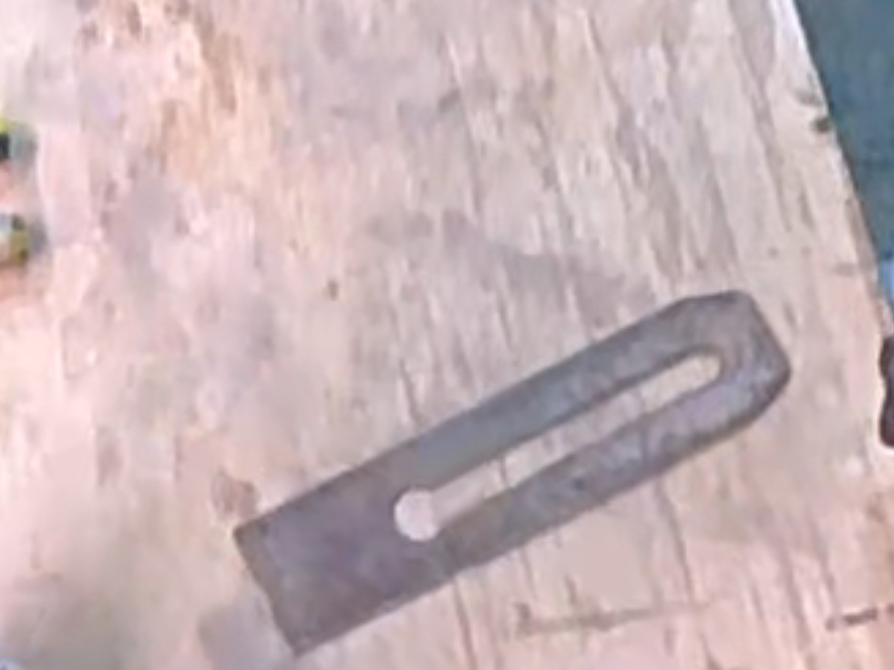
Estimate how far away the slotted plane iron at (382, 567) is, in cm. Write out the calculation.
Edges: (261, 596), (775, 332)
Real span across the view: about 18.6 cm
Span in pixels = sqrt((775 - 261)^2 + (596 - 332)^2) = 578 px
Focal length: about 1910 px
Distance = focal length * real span / span in pixels = 1910 * 18.6 / 578 = 61.5 cm
